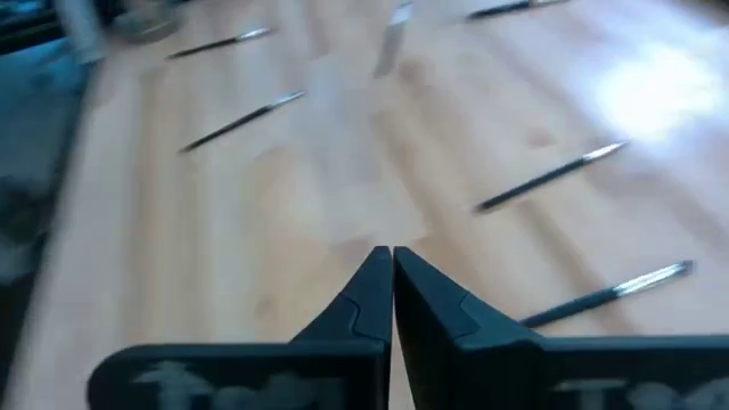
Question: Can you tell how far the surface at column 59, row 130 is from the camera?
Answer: 17 in.

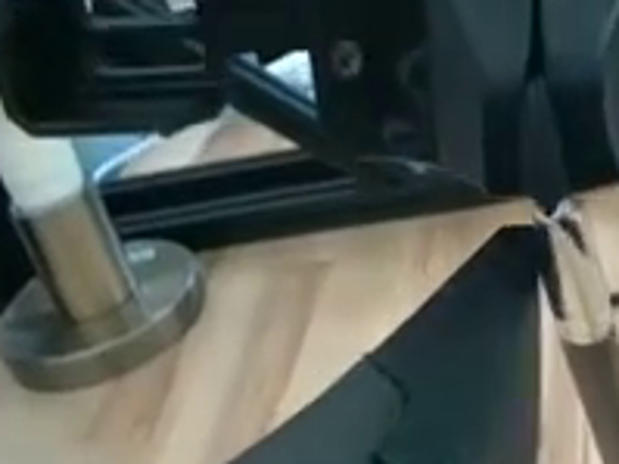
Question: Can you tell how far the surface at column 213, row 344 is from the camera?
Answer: 20 in.

